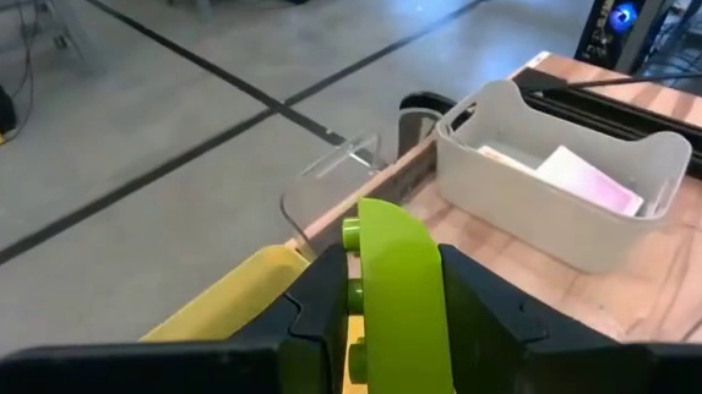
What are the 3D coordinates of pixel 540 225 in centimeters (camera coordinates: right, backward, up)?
(16.8, -34.6, -2.6)

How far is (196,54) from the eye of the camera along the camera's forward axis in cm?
266.1

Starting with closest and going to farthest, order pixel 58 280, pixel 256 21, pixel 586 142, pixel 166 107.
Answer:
1. pixel 586 142
2. pixel 58 280
3. pixel 166 107
4. pixel 256 21

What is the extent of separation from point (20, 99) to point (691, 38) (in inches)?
144.31

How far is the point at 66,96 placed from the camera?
234.0cm

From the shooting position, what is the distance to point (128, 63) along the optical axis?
2.61 meters

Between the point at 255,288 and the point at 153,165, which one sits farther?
the point at 153,165

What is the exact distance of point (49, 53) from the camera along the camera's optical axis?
274.2 cm

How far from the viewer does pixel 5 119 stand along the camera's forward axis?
2.09 meters

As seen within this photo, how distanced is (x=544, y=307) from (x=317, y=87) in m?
2.31

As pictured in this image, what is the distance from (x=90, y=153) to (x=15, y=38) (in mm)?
1713

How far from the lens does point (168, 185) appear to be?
174.0 centimetres

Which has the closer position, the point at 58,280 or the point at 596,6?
the point at 58,280

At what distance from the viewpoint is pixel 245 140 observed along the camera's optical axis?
1.95 m

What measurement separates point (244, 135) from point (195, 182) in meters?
0.37

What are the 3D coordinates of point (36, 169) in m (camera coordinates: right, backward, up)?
(-1.461, -1.866, 0.128)

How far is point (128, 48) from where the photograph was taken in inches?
108.81

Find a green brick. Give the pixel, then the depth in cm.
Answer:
(397,291), 8.7 cm
